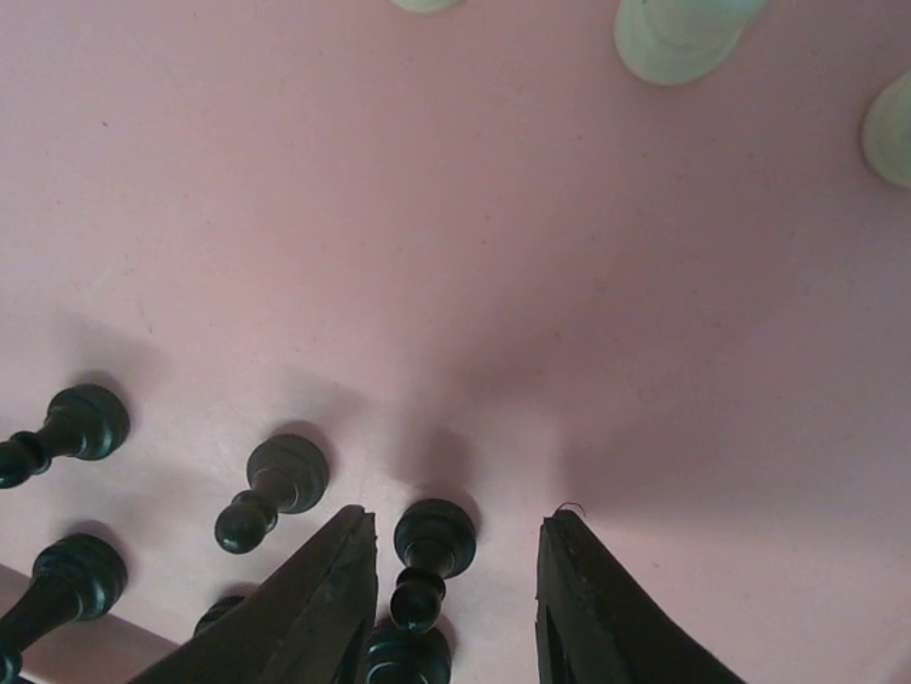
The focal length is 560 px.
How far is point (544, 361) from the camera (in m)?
0.096
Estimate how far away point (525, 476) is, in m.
0.102
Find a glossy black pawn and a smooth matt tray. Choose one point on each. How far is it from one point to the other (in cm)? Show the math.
Glossy black pawn: at (433, 530), depth ≈ 10.1 cm
Smooth matt tray: at (498, 285), depth ≈ 9.3 cm
Offset across the image ≈ 4.5 cm
Depth offset = 10.1 - 9.3 = 0.8 cm
Distance = sqrt(offset across the image^2 + depth offset^2) = sqrt(4.5^2 + 0.8^2) = 4.6 cm
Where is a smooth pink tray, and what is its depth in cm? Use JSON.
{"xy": [427, 257], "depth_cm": 9.4}
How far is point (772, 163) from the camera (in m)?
0.081
